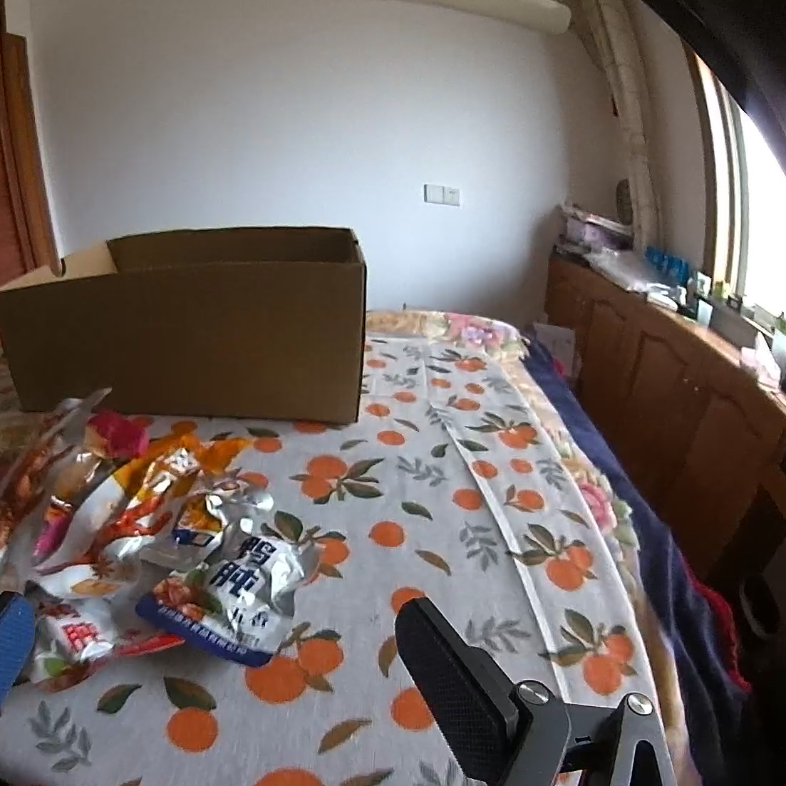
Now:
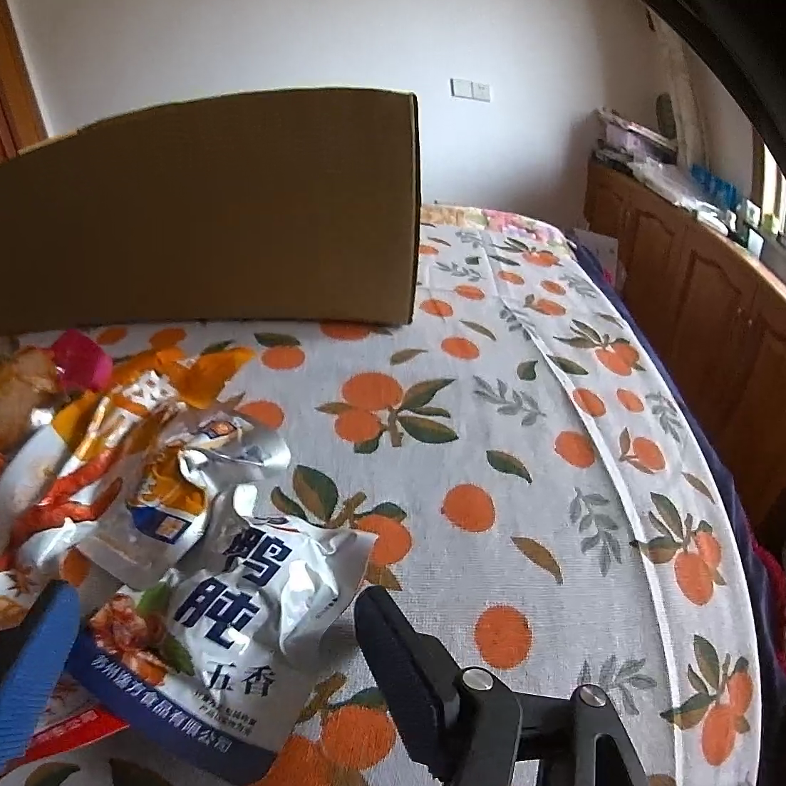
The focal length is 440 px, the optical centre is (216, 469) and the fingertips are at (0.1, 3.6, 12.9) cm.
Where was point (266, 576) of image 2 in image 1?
[262, 560]
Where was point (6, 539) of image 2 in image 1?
[88, 544]
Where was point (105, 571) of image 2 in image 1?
[157, 565]
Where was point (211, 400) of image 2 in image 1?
[222, 469]
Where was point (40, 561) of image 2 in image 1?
[120, 556]
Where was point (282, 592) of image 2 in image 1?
[272, 569]
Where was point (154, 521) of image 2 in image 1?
[190, 536]
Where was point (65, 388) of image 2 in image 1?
[115, 454]
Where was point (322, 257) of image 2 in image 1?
[296, 377]
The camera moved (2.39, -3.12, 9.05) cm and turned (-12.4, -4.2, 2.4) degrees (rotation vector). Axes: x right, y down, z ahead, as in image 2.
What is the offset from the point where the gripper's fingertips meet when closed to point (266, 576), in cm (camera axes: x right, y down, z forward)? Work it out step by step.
In image 1: (262, 560)
Lens distortion: small
With the camera's turn undone = (262, 560) rotated by (12.4, 4.2, -2.4) degrees = (296, 461)
Disparity in y = 461 - 576 = -115 px
Pixels from centre = 461 - 469 = -8 px
Depth = (focal length * move down - pixels from centre * move ahead) / disparity = (440 * (-3.12) - (-8) * 9.05) / (-115) = (-1372.8 - (-72.4)) / (-115) = -1300.4 / (-115) = 11.3 cm
Right of the camera = (x - centre x) * depth / focal length = (266 - 216) * 11.3 / 440 = 1.3 cm
Down from the camera = (y - centre y) * depth / focal length = (576 - 469) * 11.3 / 440 = 2.7 cm
Offset = (right, down, depth) - fingertips = (1.3, 2.7, 11.3) - (0.1, 3.6, 12.9) = (1.2, -0.9, -1.6) cm
Would closing now pinch that exact spot? maybe
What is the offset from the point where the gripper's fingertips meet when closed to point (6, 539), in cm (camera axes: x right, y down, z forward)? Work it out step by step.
In image 1: (88, 544)
Lens distortion: too large to triangulate
Estimated depth: about 14.6 cm
Right of the camera: about -7.7 cm
Down from the camera: about 2.5 cm
Offset = (right, down, depth) - fingertips = (-7.7, 2.5, 14.6) - (0.1, 3.6, 12.9) = (-7.8, -1.1, 1.7) cm
Would closing now pinch that exact spot? no
